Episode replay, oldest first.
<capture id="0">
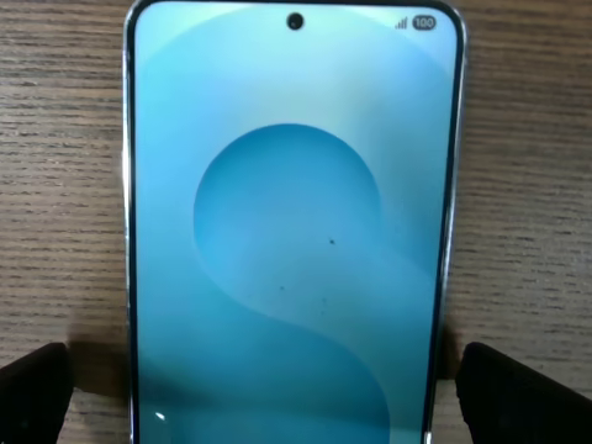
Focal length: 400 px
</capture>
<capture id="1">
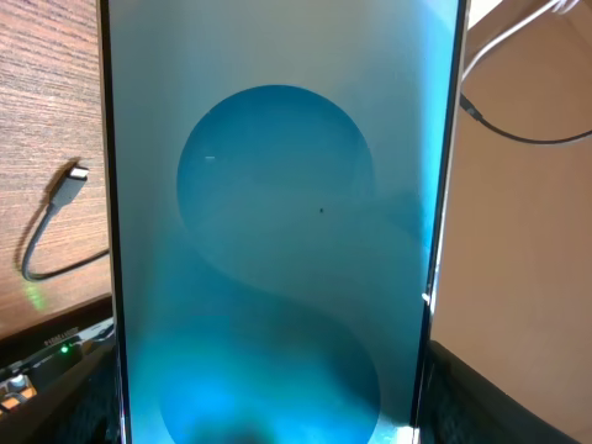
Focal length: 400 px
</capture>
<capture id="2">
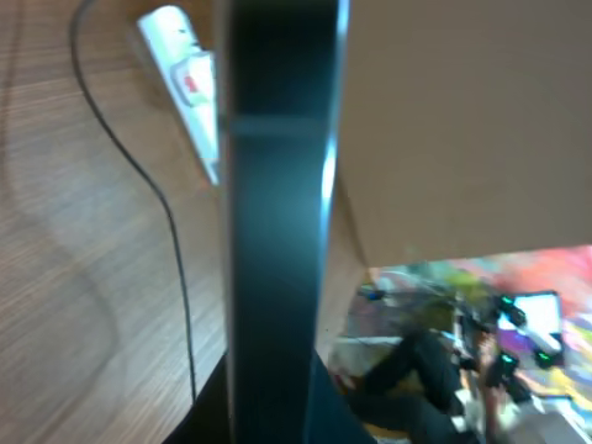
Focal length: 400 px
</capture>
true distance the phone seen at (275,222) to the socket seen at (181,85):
42.1 cm.
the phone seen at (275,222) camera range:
5.0 cm.
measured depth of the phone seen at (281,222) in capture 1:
8.6 cm.
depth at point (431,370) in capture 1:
8.9 cm.
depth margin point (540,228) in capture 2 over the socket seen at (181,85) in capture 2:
38.3 cm.
